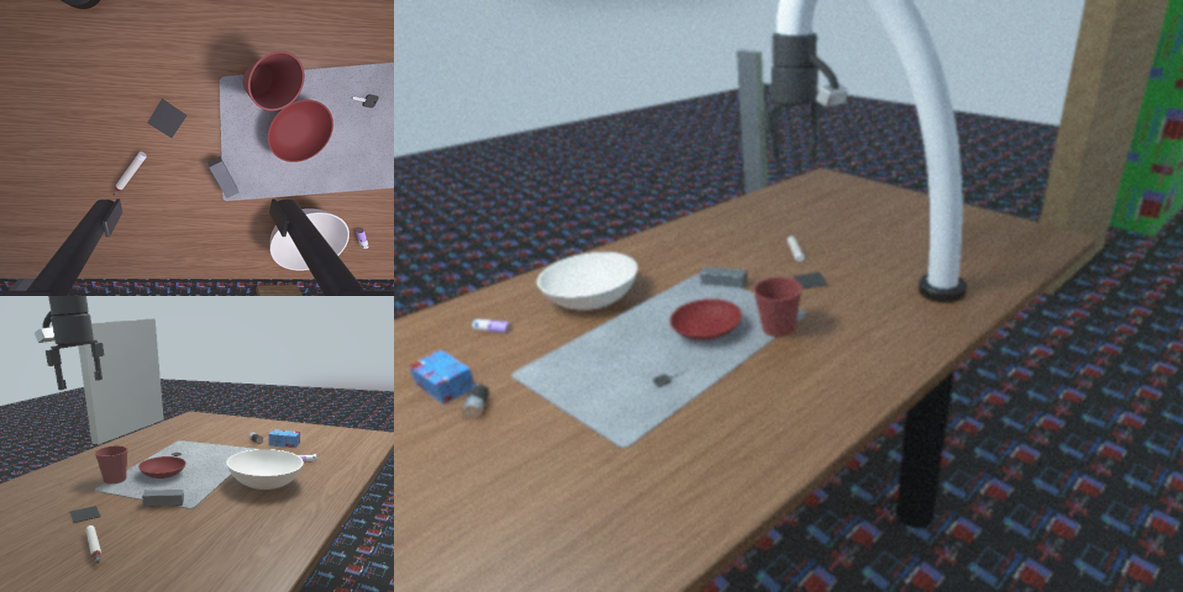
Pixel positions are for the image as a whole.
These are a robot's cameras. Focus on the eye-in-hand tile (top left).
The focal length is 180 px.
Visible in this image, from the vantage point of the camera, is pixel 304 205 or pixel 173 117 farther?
pixel 304 205

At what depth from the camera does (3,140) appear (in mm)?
380

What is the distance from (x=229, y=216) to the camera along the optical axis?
46.8 centimetres

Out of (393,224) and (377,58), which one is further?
(393,224)

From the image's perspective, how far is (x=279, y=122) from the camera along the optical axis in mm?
371

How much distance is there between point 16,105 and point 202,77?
360 mm

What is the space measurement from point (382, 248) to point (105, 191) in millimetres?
765

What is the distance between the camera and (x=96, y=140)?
1.262 ft

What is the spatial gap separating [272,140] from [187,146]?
0.572 ft

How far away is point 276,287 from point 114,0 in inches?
79.79

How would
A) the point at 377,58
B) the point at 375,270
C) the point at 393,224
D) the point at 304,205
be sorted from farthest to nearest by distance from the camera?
1. the point at 375,270
2. the point at 393,224
3. the point at 304,205
4. the point at 377,58

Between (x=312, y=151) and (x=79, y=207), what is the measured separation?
1.778 feet

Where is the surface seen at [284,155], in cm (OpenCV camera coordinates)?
(18.1, 1.5, 38.5)

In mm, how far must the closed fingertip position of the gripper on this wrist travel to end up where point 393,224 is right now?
668

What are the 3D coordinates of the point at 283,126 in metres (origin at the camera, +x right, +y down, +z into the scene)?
(0.176, -0.043, 0.376)

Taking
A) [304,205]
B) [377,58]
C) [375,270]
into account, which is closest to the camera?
[377,58]

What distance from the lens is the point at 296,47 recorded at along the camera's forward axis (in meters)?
0.33

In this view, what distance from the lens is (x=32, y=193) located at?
429 millimetres

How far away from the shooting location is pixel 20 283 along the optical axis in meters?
1.24

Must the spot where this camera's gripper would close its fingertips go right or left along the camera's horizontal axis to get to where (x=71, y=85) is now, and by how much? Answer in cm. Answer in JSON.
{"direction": "left", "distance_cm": 23.4}

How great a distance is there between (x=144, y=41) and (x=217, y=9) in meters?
0.13

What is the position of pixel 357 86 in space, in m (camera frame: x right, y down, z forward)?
(0.309, -0.118, 0.354)

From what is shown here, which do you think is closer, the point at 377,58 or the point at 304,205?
the point at 377,58

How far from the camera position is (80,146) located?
389mm

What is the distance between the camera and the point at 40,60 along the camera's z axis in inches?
12.89

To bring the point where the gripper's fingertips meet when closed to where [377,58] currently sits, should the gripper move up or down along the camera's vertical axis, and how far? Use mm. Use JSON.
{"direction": "up", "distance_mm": 198}

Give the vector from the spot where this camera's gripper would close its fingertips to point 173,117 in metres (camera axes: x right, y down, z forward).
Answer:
(-0.047, -0.095, 0.258)
